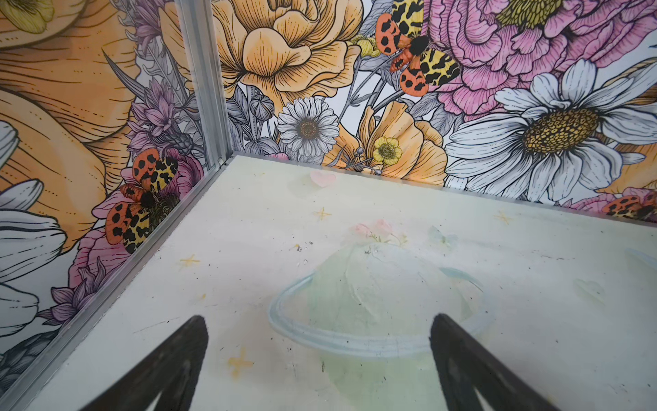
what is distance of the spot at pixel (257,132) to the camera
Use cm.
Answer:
50.3 centimetres
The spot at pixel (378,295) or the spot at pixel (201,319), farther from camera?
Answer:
the spot at pixel (378,295)
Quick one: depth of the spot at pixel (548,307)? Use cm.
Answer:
29.2 centimetres
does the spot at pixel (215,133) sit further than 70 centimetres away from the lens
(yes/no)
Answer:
no
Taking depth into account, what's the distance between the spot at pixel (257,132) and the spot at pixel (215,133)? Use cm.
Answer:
8.5 centimetres
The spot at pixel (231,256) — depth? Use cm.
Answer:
30.5 centimetres
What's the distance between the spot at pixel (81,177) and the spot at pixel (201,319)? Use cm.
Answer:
28.6 centimetres
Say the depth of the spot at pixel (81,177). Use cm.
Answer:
26.0 centimetres
